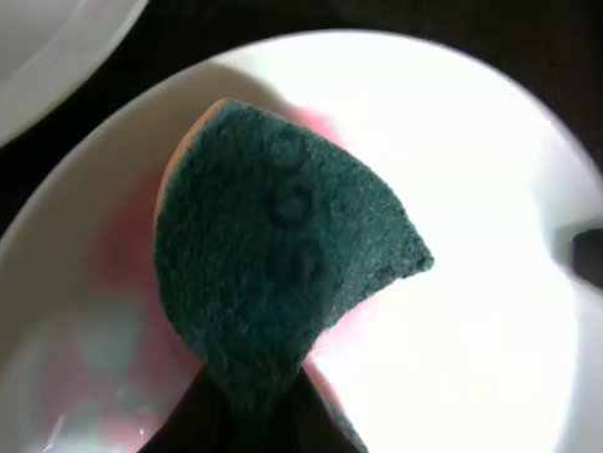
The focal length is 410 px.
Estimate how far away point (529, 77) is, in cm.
13.6
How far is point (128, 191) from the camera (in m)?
0.10
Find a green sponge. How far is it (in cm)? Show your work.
Position in the image: (274, 252)
Opposite edges: (172, 325), (353, 157)
Apparent size = √((353 − 172)² + (325 − 157)²) = 247 px
True size ≈ 4.8 cm
Distance = focal length × true size / apparent size = 410 × 4.8 / 247 = 8.0 cm
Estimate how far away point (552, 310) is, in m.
0.13
